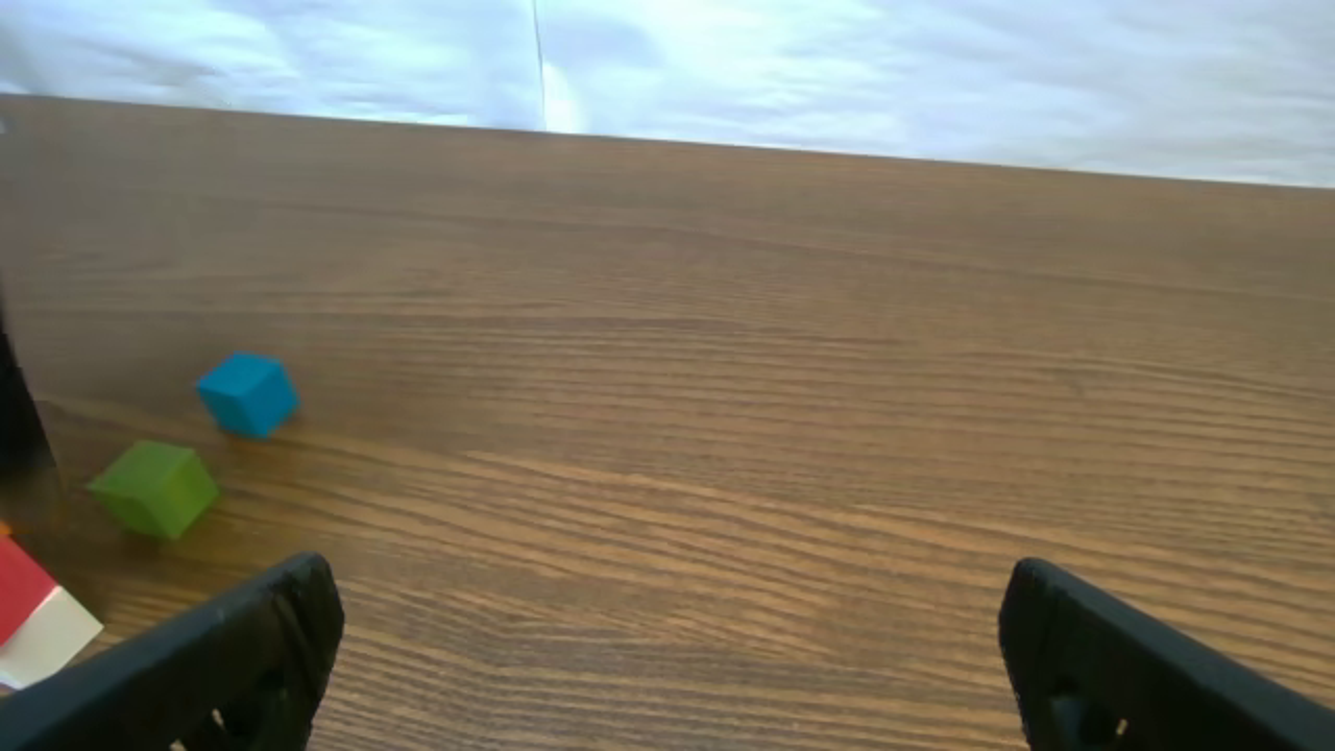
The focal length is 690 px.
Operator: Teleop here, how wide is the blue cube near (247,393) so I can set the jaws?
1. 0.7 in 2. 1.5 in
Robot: 2
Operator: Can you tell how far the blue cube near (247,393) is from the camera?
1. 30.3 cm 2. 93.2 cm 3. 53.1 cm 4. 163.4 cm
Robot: 1
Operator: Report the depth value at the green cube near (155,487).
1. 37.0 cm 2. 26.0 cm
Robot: 2
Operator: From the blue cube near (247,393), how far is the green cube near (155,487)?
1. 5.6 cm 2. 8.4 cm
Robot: 1
